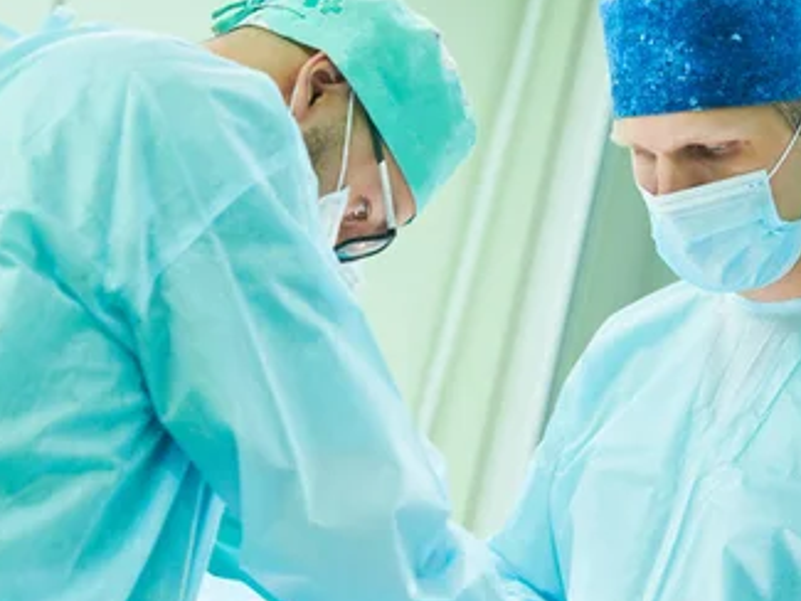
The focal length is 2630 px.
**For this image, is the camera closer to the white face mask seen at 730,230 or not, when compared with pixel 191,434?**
Nope.

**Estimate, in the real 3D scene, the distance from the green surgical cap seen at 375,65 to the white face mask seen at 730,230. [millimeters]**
383 mm.

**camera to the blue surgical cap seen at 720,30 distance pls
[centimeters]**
233.2 cm.

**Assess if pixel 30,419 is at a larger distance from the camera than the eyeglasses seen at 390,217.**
Nope.

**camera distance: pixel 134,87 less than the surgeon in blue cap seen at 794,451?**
Yep.

